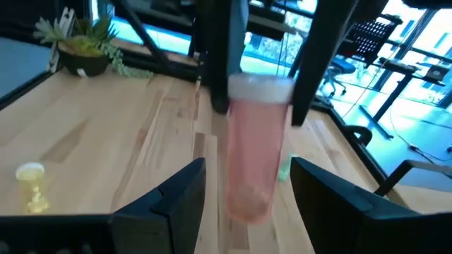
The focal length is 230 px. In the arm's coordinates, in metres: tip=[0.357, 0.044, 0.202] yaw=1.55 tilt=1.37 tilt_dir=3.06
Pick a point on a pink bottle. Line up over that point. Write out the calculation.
Pink bottle: at (256, 159)
Spot straight below the gripper: below the picture
Error right in the picture ~ -0.003 m
Error up in the picture ~ -0.009 m, after correcting for the viewing angle (in raw pixels, the point is above the landing spot)
Picture right, in the arm's axes = (cos(yaw), sin(yaw)) = (cos(1.55), sin(1.55)) = (0.021, 1.000)
Picture up, in the arm's axes = (-sin(yaw), cos(yaw)) = (-1.000, 0.021)
Move = error right * picture right + error up * picture up = -0.003 * (0.021, 1.000) + (-0.009) * (-1.000, 0.021) = (0.009, -0.003) m
Target = tip + move = (0.357, 0.044) + (0.009, -0.003) = (0.366, 0.041) m
Length of the move = sqrt(0.009**2 + (-0.003)**2) = 0.009 m
Lined up to begin with (within 0.02 m)? 0.009 < 0.02, so yes
